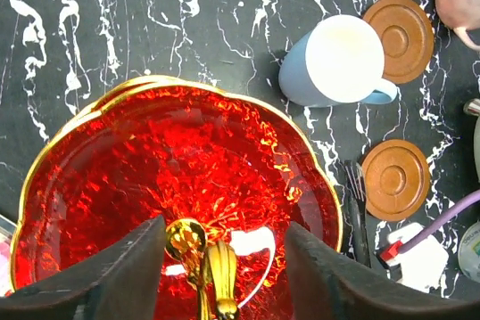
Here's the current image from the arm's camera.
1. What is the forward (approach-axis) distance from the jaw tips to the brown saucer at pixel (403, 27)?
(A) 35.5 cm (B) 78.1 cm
(A)
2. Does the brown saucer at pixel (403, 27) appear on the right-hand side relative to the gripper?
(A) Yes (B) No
(A)
